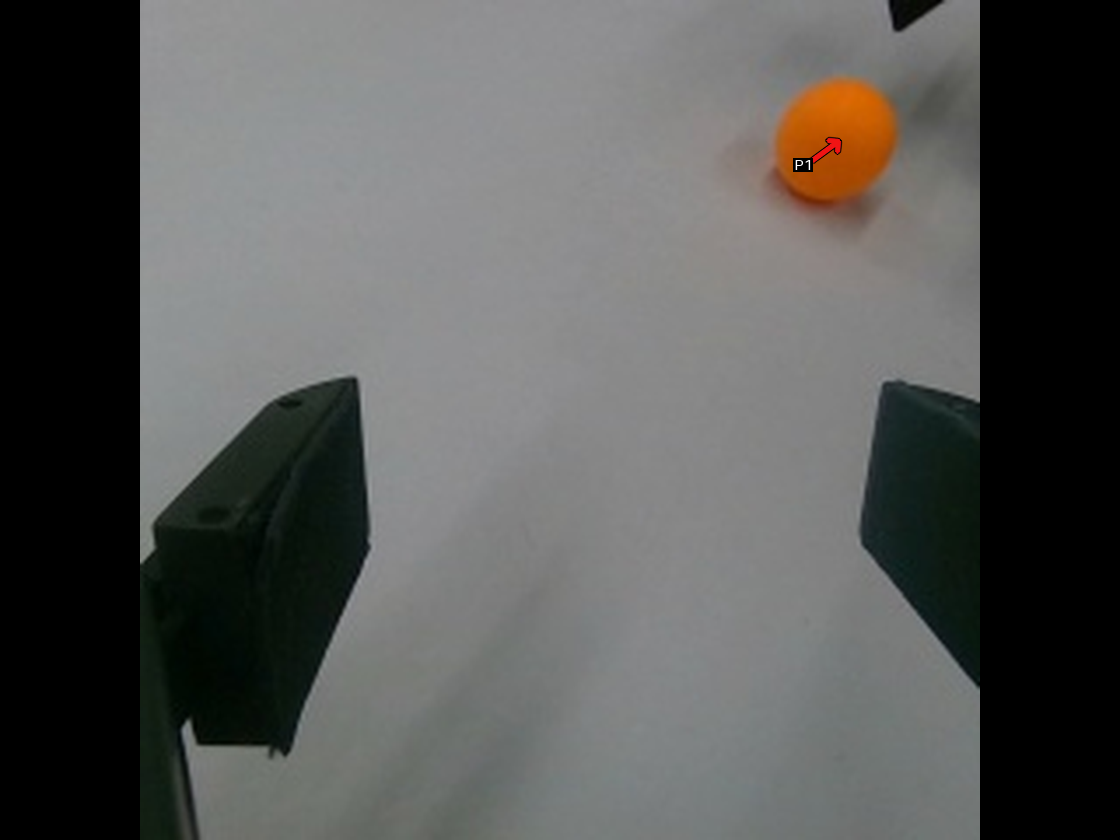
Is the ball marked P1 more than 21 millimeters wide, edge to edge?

Yes

